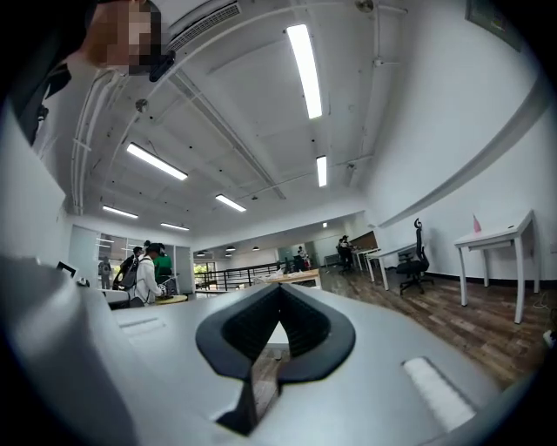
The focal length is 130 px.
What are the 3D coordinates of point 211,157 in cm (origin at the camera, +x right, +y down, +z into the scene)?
(-173.2, -149.4, 278.8)

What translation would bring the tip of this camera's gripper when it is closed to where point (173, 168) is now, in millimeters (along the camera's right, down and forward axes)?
(-1936, -948, 1754)

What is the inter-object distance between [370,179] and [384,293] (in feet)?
9.90

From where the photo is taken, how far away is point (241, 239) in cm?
516.3

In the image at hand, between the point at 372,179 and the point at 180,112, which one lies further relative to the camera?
the point at 372,179

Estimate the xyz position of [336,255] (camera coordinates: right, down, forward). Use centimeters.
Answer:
(231.6, 158.7, 524.1)

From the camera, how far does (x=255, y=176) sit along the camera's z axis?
3764 mm

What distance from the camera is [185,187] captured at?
11.868 feet

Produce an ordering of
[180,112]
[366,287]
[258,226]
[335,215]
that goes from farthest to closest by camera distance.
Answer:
[258,226] > [335,215] > [366,287] > [180,112]

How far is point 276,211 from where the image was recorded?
5.00 meters

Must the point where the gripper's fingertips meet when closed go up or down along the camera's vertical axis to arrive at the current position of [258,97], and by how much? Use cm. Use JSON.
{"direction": "up", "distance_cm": 199.0}

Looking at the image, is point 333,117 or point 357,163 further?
point 357,163

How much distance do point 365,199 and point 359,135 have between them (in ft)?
7.53

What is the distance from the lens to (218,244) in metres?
5.46

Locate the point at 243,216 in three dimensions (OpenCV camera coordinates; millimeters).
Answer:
(-1639, -88, 5380)

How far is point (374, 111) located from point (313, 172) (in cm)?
204.4

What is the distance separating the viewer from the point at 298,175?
152.91 inches

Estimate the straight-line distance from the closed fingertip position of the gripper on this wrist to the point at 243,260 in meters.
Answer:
6.20

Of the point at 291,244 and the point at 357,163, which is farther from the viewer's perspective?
the point at 291,244

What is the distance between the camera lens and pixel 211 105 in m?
1.50

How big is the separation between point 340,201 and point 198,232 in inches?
261.30

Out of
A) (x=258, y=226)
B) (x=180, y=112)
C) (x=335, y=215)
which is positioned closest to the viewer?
(x=180, y=112)

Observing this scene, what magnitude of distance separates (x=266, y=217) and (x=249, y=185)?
1487 mm

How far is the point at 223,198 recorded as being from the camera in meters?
3.17

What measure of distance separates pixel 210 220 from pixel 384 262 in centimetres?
739.7

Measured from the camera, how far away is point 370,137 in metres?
2.23

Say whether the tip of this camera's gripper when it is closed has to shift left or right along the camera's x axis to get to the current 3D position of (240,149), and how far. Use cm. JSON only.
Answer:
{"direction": "left", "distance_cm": 88.1}
